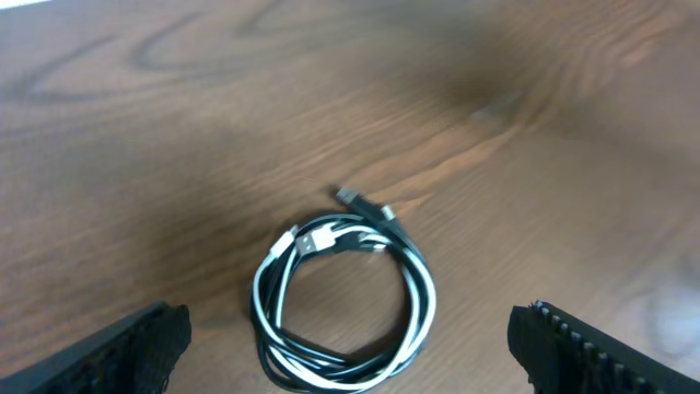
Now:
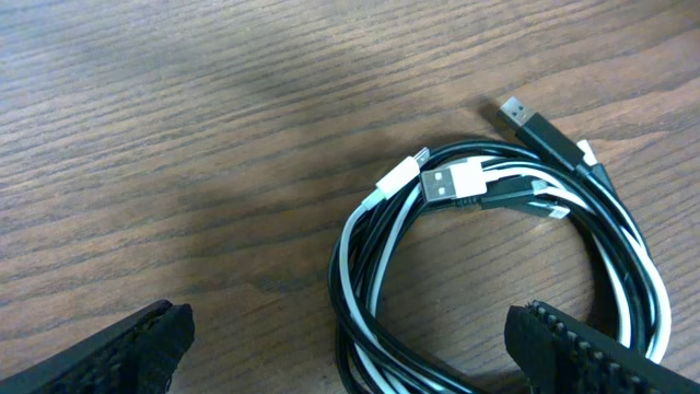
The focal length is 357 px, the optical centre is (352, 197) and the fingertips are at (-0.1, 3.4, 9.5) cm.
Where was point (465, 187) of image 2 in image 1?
[321, 243]
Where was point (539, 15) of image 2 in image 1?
[359, 130]
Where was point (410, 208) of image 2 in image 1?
[293, 261]
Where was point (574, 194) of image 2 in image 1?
[384, 237]
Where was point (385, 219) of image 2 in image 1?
[278, 270]
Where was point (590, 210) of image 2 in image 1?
[394, 245]
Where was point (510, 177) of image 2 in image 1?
[347, 233]
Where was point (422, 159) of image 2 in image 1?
[294, 232]
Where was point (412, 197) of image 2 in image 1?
[293, 254]
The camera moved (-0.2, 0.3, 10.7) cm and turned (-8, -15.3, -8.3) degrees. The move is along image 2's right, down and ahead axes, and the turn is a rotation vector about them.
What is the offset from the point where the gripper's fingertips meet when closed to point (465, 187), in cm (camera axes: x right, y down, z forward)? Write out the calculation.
Same point in image 1: (321, 243)
Lens distortion: small
With the camera's turn undone = (321, 243) rotated by (8, 15.3, 8.3) degrees = (414, 195)
Shift in x = 414 - 465 = -51 px
Pixels from centre = 414 - 352 = 62 px
Depth = (focal length * move right - pixels from centre * move ahead) / shift = (357 * (-0.2) - 62 * 10.7) / (-51) = (-71.4 - 663.4) / (-51) = -734.8 / (-51) = 14.4 cm
Right of the camera = (x - centre x) * depth / focal length = (465 - 352) * 14.4 / 357 = 4.6 cm
Down from the camera = (y - centre y) * depth / focal length = (187 - 197) * 14.4 / 357 = -0.4 cm
Offset = (right, down, depth) - fingertips = (4.6, -0.4, 14.4) - (-0.1, 3.4, 9.5) = (4.7, -3.8, 4.9) cm
If I closed now, would that point be between the fingertips? no
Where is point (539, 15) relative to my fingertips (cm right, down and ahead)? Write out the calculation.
Same point in image 1: (359, 130)
Lens distortion: small
With the camera's turn undone = (359, 130) rotated by (8, 15.3, 8.3) degrees = (474, 81)
Shift in y = 81 - 15 = 66 px
Pixels from centre = 81 - 197 = -116 px
Depth = (focal length * move down - pixels from centre * move ahead) / shift = (357 * 0.3 - (-116) * 10.7) / 66 = (107.1 - (-1241.2)) / 66 = 1348.3 / 66 = 20.4 cm
Right of the camera ~ 10.8 cm
Down from the camera ~ -10.5 cm
Offset = (right, down, depth) - fingertips = (10.8, -10.5, 20.4) - (-0.1, 3.4, 9.5) = (10.9, -13.9, 10.9) cm
If I closed now, would that point be between the fingertips? no
